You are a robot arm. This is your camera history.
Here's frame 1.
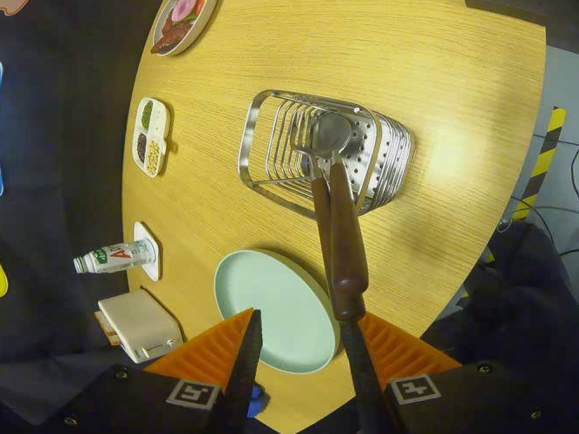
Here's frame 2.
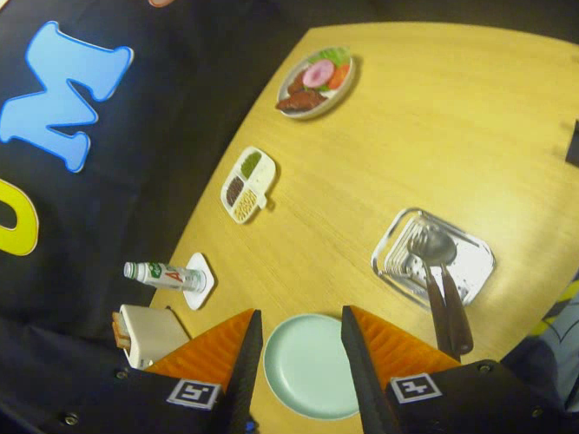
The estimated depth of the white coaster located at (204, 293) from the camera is 632 mm.
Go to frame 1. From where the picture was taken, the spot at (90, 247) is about 709 mm away.
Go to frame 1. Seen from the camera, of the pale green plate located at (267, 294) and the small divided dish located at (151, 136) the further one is the small divided dish.
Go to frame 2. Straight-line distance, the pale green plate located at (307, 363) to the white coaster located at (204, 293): 345 mm.
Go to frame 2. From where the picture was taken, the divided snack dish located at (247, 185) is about 671 mm away.
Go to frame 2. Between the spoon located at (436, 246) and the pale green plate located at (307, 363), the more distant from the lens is the pale green plate.
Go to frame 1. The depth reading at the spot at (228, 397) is 74 mm.
